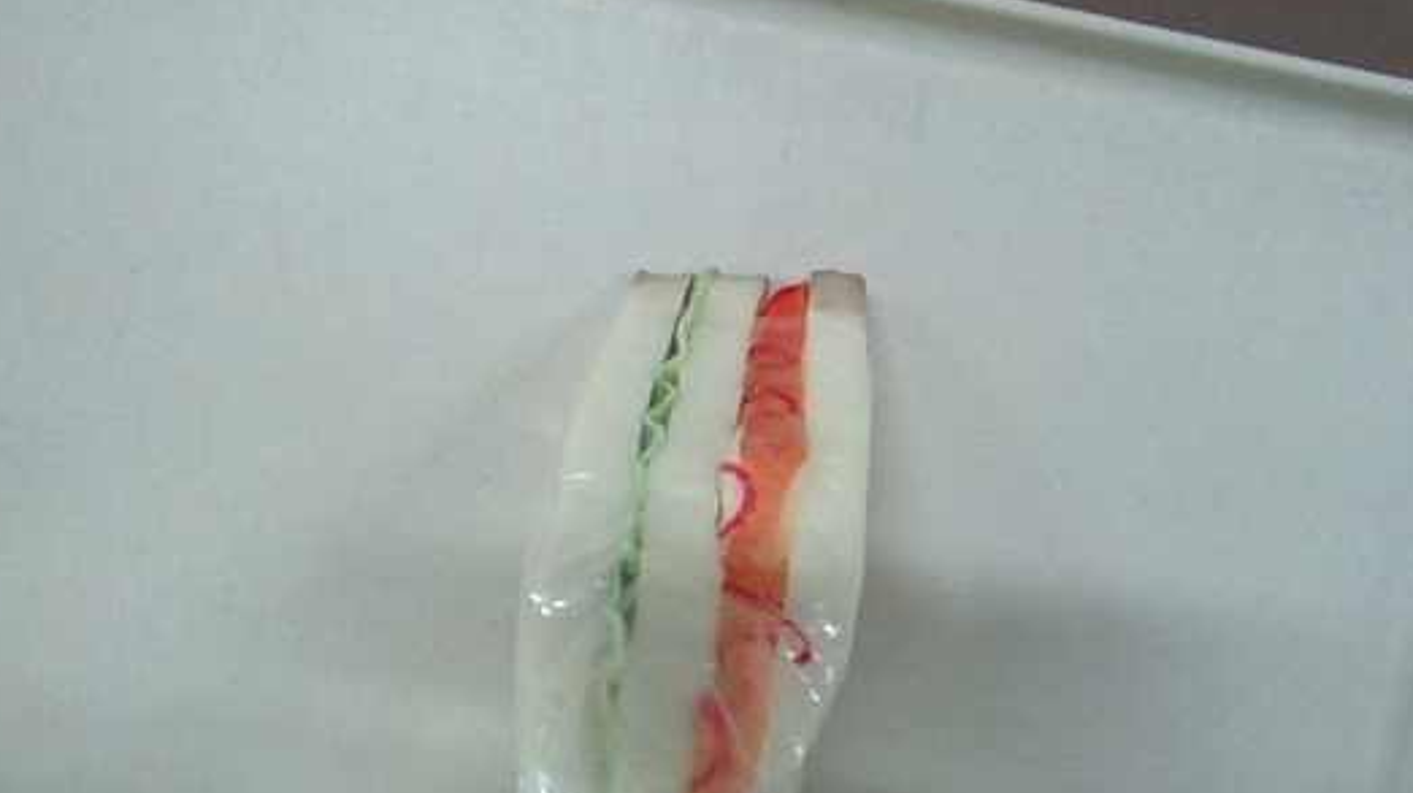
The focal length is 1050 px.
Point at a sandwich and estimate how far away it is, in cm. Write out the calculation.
Pixel: (699, 626)
Edges: (516, 675), (824, 723)
Apparent size = √((824 - 516)² + (723 - 675)²) = 312 px
Actual size ≈ 4.1 cm
Depth = focal length × actual size / apparent size = 1050 × 4.1 / 312 = 13.8 cm
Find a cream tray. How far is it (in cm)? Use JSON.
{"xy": [196, 380], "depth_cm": 21.1}
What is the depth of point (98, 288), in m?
0.207
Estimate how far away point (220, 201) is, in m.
0.206
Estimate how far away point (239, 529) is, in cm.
21.5
